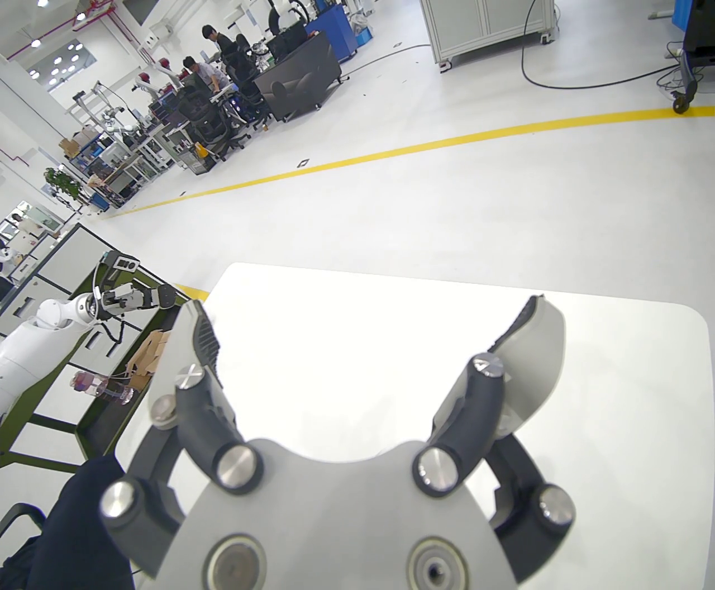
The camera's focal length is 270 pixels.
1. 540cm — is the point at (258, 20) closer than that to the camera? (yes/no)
Yes.
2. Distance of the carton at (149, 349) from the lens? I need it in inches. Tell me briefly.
In camera coordinates, the carton at (149, 349) has a depth of 40.0in.
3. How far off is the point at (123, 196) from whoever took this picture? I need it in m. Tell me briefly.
The camera sees the point at (123, 196) at a depth of 4.601m.
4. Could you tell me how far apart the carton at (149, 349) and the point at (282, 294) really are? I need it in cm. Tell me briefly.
The real-world distance between the carton at (149, 349) and the point at (282, 294) is approximately 75.6cm.
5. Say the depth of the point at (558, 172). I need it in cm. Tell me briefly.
The point at (558, 172) is at a depth of 123.1cm.
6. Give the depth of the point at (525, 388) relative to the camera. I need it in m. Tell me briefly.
Measured from the camera, the point at (525, 388) is 0.074m away.
